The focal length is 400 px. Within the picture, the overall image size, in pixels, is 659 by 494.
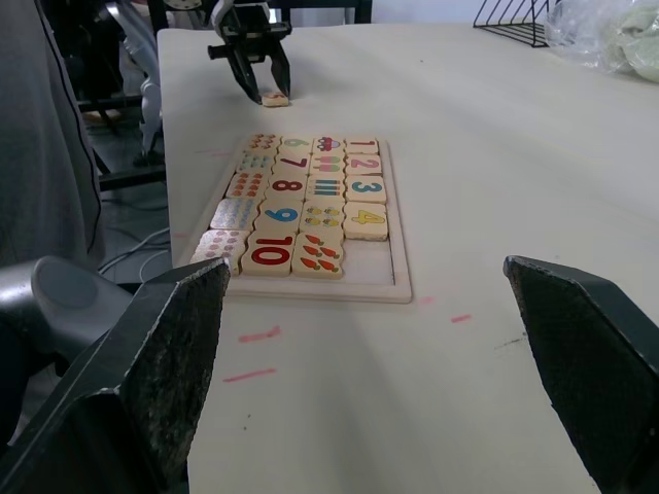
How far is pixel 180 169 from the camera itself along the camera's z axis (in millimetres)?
327

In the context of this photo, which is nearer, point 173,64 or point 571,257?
point 571,257

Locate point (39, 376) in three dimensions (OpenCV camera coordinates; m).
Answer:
(-0.264, 0.117, 0.364)

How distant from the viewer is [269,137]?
0.375 m

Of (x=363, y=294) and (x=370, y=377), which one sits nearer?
(x=370, y=377)

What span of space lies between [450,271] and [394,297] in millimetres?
43

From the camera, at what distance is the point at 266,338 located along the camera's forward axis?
194 millimetres

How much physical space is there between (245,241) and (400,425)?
14.1 centimetres

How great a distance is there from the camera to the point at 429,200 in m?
0.299

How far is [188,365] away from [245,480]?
9.2 centimetres

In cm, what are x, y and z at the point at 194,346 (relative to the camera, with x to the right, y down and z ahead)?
(-2.6, 1.9, 7.8)

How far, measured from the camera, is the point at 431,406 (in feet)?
0.554

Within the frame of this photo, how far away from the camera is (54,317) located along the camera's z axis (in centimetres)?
36.8

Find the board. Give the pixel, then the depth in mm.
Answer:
[402, 291], 220 mm

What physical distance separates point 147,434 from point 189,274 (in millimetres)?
31

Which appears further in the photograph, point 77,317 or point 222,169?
point 77,317

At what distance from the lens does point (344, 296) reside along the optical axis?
21.7 centimetres

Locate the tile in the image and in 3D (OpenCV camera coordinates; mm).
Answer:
(275, 98), at (-61, -162, 445)

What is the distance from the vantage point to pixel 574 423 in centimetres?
7.6
